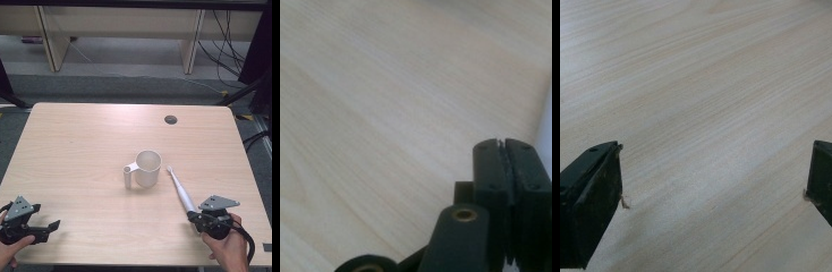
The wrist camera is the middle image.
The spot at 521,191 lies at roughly 7.3cm from the camera.
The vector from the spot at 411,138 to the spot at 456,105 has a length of 2.9cm.
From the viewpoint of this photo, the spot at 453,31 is 18.4cm away.
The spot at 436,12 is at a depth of 19.4cm.
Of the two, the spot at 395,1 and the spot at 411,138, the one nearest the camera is the spot at 411,138.
